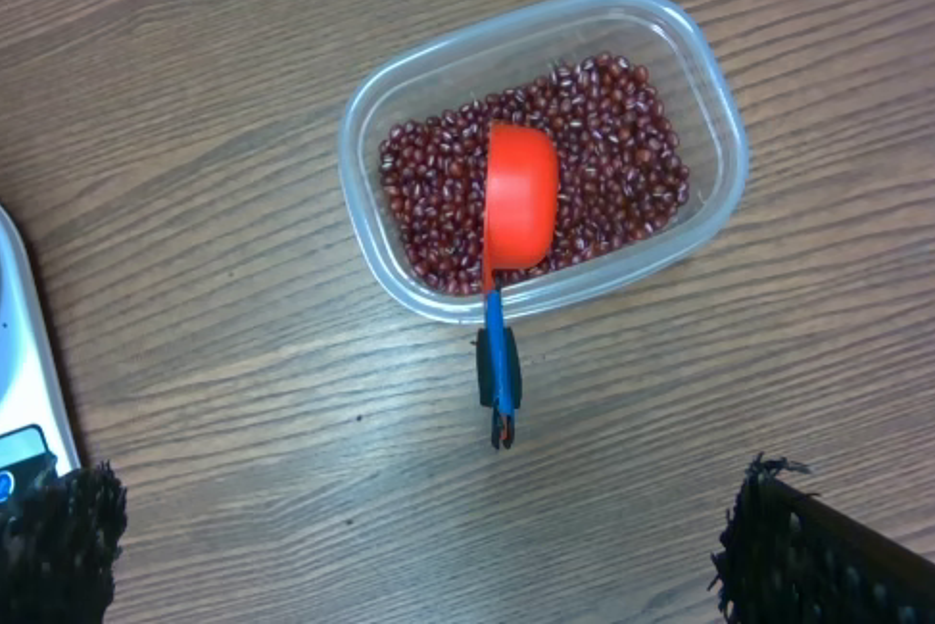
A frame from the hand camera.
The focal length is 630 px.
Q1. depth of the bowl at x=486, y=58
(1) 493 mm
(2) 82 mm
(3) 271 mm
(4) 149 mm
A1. (3) 271 mm

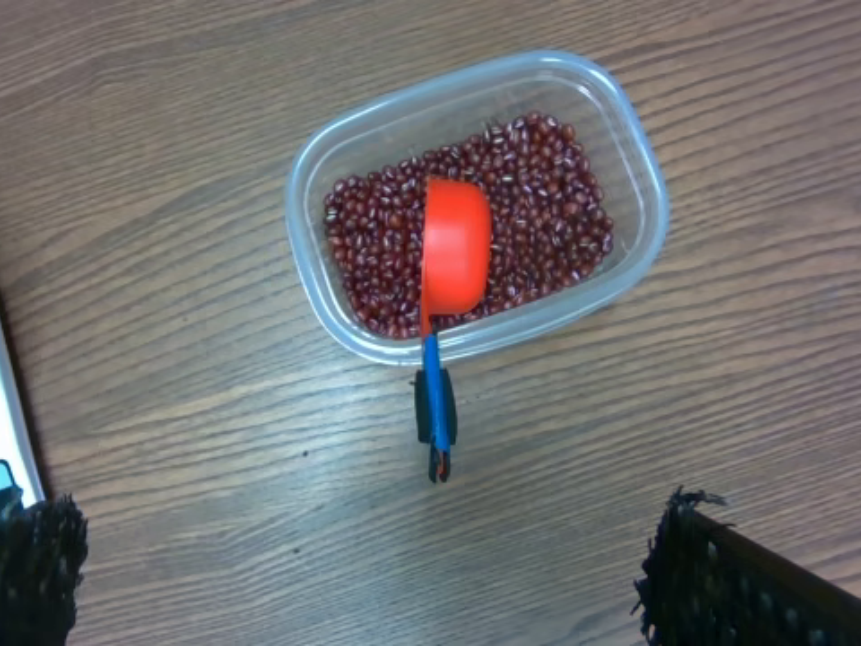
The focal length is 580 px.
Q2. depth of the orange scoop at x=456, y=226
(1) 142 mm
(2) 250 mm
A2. (2) 250 mm

